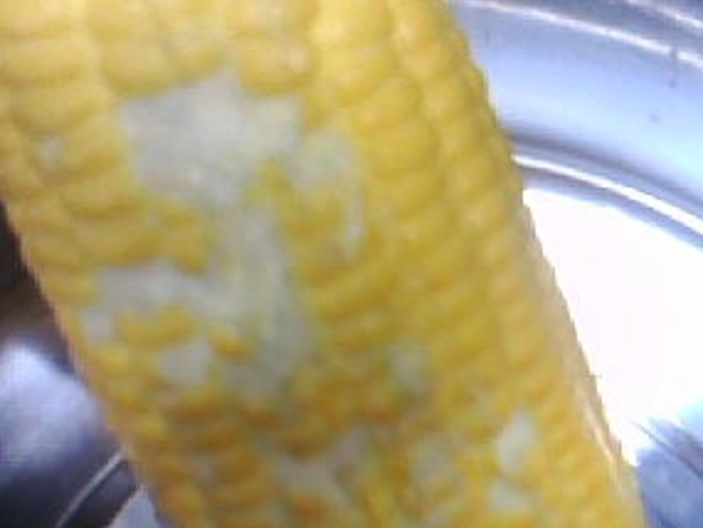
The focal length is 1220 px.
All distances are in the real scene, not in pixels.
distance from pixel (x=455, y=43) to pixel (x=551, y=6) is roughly 5 cm
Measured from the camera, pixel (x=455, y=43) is 12 cm away.
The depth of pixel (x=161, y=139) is 10 cm.
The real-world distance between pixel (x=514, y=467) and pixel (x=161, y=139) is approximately 5 cm.
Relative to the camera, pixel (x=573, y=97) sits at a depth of 17 cm.
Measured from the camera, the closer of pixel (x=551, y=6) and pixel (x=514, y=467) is pixel (x=514, y=467).
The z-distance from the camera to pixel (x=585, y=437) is 13 cm.
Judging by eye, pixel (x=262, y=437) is 11 cm from the camera.
